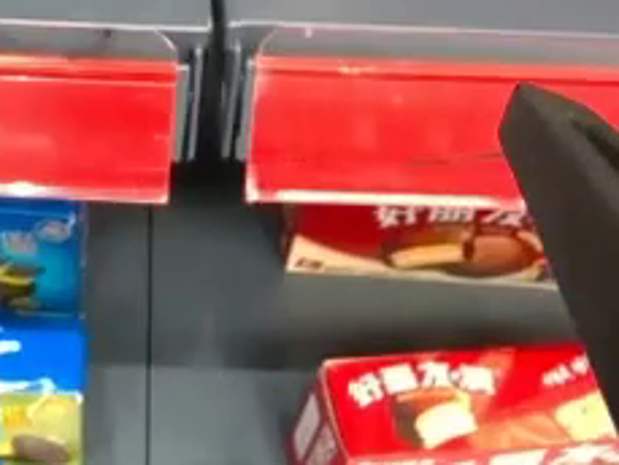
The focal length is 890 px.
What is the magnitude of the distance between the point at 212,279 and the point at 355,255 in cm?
10.3

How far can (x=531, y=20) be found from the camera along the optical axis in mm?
241

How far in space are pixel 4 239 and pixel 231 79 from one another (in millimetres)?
347

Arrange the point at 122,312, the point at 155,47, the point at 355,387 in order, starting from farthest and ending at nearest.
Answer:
the point at 122,312, the point at 355,387, the point at 155,47

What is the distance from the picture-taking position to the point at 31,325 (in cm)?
46.4

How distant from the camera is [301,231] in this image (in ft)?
2.07

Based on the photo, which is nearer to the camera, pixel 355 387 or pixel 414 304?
pixel 355 387

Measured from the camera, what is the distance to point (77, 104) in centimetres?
22.1

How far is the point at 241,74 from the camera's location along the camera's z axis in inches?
8.81

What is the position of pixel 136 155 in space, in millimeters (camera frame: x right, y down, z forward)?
(-46, -20, 232)

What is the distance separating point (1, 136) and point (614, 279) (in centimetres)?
16.5

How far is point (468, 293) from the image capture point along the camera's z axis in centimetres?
68.0

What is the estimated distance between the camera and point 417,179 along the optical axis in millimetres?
244

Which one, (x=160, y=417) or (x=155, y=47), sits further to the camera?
(x=160, y=417)

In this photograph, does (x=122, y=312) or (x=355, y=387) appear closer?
(x=355, y=387)

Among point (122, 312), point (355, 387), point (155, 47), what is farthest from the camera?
point (122, 312)

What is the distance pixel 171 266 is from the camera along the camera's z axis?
0.64 m

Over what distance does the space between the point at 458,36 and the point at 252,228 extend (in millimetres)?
445

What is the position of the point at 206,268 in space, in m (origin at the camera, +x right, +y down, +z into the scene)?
(-0.076, 0.026, 0.646)

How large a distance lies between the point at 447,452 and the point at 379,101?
0.31 metres

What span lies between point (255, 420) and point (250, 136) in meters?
0.40

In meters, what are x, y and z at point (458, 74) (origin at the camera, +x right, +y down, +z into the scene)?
(0.036, -0.040, 0.231)

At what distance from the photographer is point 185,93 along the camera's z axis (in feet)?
0.74
